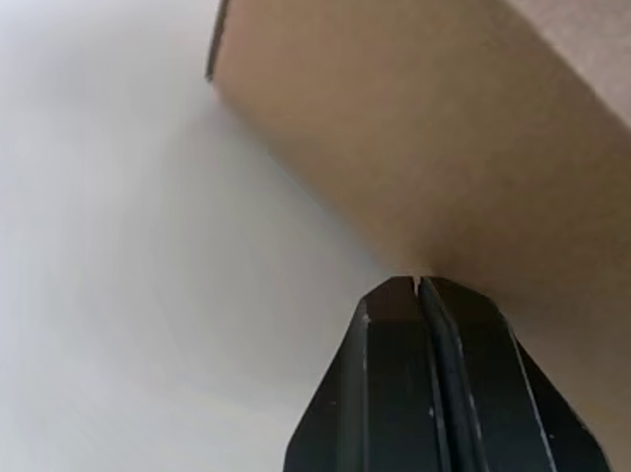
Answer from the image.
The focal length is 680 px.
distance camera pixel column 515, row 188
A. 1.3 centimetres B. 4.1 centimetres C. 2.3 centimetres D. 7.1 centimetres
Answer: D.
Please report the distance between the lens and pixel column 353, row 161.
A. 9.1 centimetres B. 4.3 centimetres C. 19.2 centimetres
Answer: A.
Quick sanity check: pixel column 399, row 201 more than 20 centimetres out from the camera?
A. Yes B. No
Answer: B.
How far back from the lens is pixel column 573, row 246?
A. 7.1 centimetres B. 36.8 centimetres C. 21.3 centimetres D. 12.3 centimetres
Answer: A.
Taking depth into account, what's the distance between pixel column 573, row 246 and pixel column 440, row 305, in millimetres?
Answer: 16 millimetres.
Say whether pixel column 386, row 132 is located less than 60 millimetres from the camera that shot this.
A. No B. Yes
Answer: A.
